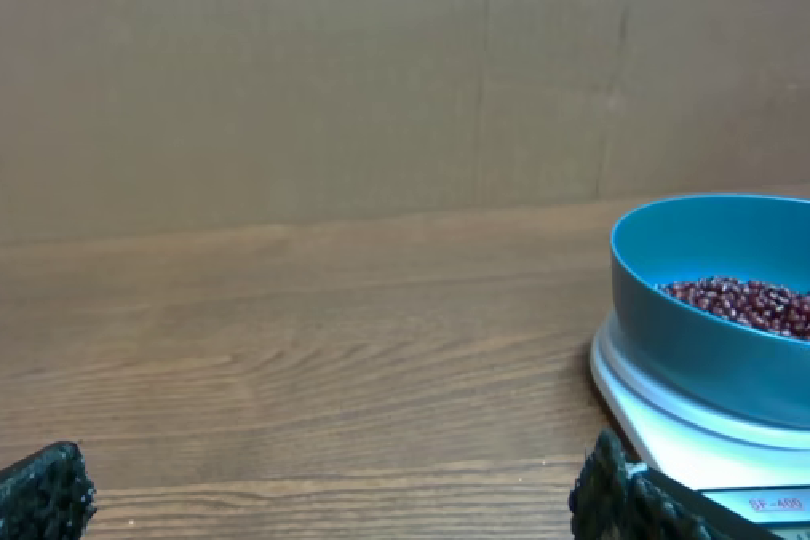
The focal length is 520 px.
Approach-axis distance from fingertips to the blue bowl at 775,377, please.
11.7 centimetres in the pointing direction.
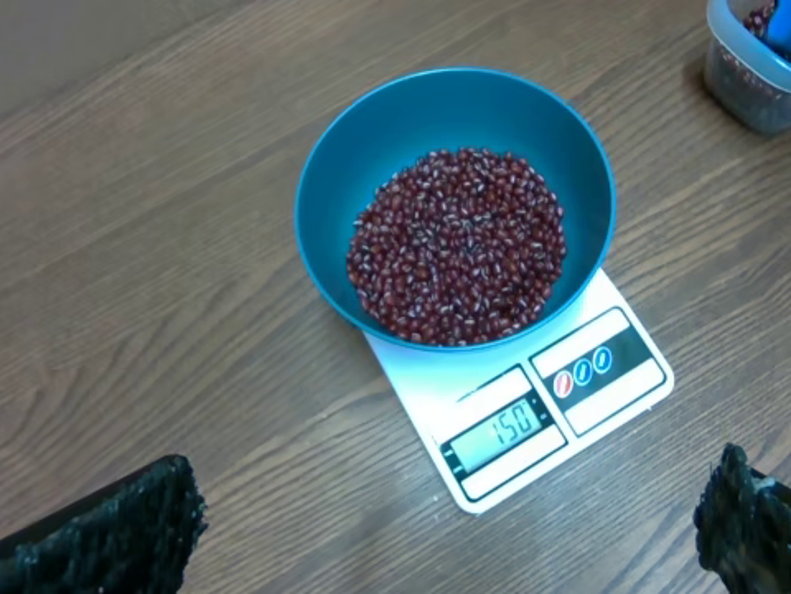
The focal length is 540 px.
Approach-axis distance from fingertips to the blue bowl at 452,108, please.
27.4 centimetres in the pointing direction.
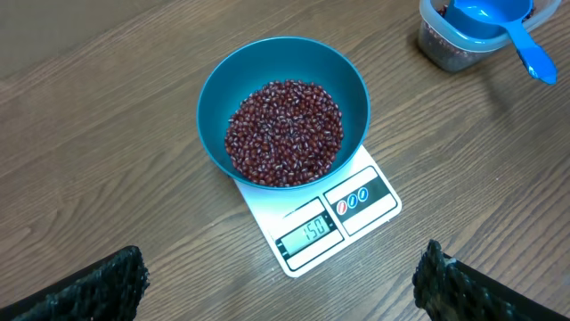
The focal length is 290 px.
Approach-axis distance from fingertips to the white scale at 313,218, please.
19.0 centimetres in the pointing direction.
